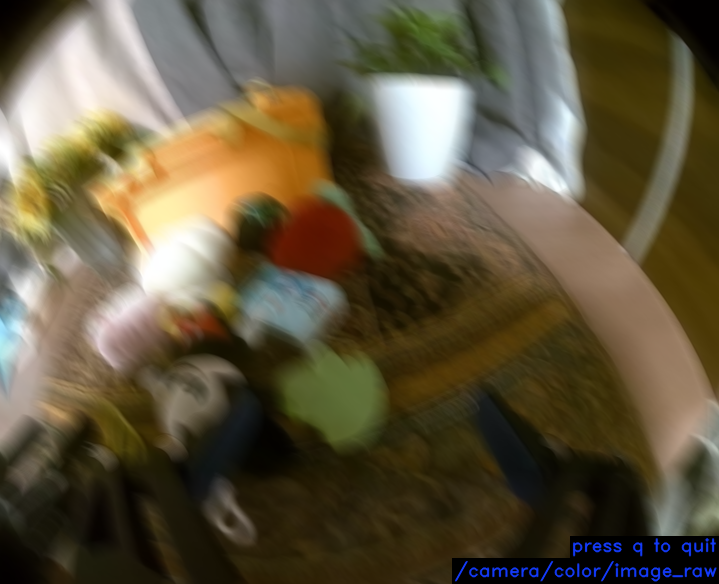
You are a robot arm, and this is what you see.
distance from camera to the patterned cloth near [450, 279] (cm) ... 23.8
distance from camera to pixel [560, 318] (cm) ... 20.1
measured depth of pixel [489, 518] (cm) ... 11.7
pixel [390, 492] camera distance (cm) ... 13.7
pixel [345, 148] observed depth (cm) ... 42.6
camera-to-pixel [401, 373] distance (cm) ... 18.7
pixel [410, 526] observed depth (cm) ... 12.1
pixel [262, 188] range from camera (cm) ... 27.6
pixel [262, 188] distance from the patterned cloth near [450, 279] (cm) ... 22.4
